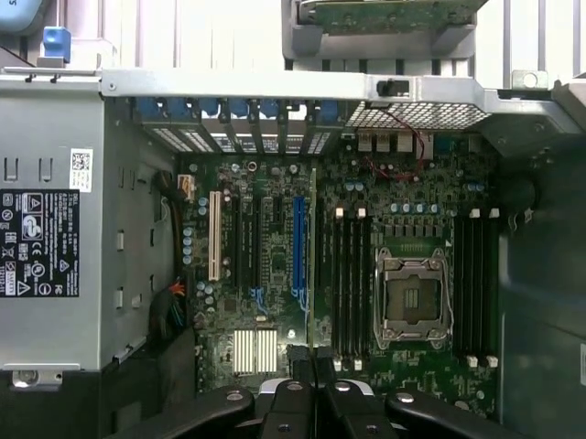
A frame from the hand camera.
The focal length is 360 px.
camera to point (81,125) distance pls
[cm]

21.2 cm

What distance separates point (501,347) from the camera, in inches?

14.3 in

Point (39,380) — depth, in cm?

21.2 cm

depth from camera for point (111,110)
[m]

0.221 m

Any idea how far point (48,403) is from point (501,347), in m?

0.388 m

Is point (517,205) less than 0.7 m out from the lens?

Yes

